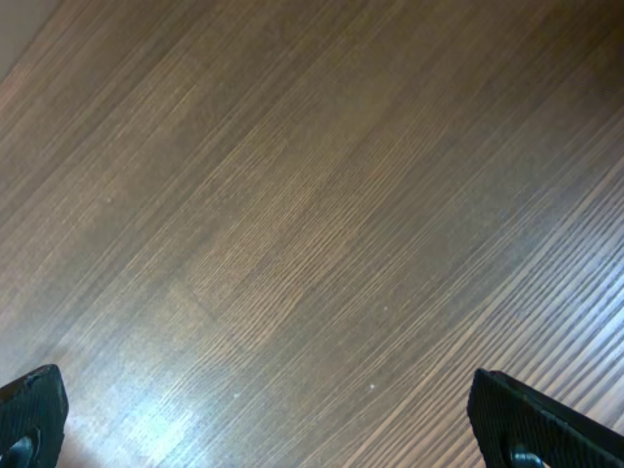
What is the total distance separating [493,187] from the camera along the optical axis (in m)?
0.37

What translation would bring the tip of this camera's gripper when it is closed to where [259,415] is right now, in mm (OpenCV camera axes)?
(-39, 126, 277)

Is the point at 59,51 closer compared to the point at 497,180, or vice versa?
the point at 497,180

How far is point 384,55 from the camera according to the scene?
385 millimetres

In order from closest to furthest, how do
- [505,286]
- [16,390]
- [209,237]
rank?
[16,390], [505,286], [209,237]

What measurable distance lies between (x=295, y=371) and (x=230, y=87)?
268 millimetres

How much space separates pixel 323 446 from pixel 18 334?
0.31 meters

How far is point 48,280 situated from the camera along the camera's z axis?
1.302 ft

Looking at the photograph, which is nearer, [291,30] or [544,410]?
[544,410]

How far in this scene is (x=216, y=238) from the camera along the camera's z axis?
1.266ft

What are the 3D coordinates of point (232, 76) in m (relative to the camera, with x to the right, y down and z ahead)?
(-0.077, -0.151, 0.396)

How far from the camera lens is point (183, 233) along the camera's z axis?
38.9 cm

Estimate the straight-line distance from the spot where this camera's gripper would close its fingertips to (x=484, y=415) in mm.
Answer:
45

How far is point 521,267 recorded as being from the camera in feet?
1.19

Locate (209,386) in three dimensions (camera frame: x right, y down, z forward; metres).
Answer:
(-0.093, 0.139, 0.377)

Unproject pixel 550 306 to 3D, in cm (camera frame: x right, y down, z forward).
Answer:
(19.3, 5.9, 35.9)

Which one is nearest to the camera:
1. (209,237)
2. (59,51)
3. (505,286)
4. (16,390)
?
(16,390)

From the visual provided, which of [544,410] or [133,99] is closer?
[544,410]

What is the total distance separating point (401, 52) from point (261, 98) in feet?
0.43

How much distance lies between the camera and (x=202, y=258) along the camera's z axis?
0.39 metres

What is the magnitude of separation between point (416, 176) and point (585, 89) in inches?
6.11

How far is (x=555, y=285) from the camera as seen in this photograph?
0.36 m

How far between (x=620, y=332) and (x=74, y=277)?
48.0cm

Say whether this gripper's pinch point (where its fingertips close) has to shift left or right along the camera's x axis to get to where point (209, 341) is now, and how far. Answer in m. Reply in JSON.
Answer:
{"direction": "left", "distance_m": 0.086}

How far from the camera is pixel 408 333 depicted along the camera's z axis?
36.6 cm

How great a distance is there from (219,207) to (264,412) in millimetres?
189

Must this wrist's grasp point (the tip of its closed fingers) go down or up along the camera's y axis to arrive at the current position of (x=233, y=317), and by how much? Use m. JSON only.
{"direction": "down", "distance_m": 0.042}
